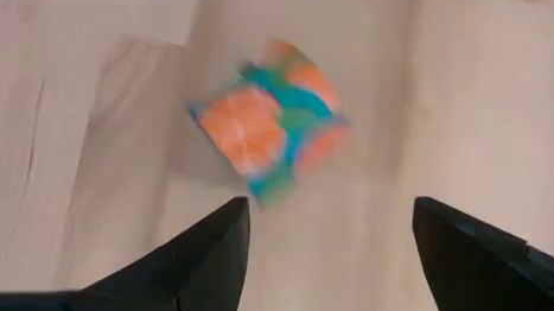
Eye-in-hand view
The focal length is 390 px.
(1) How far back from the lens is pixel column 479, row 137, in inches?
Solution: 9.2in
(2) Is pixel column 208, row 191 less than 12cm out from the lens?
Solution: no
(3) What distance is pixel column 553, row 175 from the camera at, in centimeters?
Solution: 23.5cm
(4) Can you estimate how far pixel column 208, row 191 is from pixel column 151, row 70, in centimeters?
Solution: 7.8cm
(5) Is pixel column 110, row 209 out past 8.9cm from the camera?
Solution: yes
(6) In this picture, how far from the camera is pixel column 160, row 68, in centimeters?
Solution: 22.8cm
